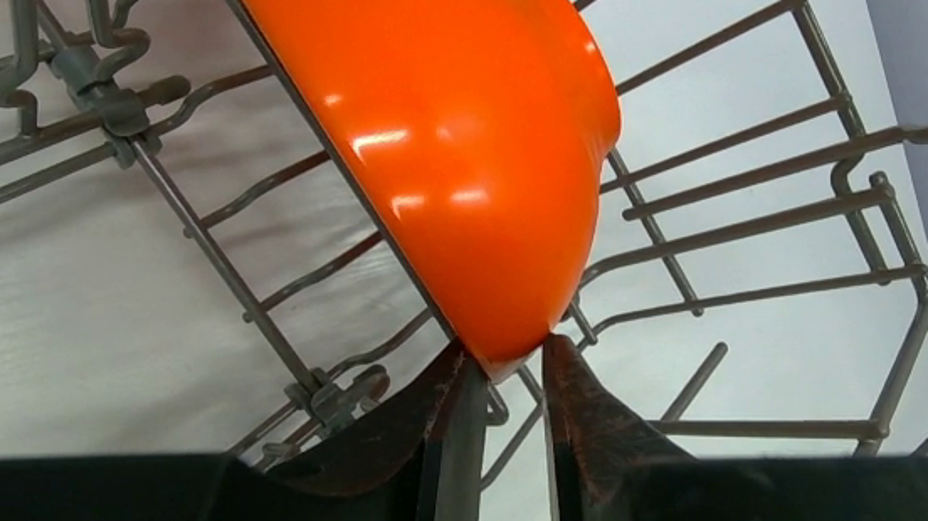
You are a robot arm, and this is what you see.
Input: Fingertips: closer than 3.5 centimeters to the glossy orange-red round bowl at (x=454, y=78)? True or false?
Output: false
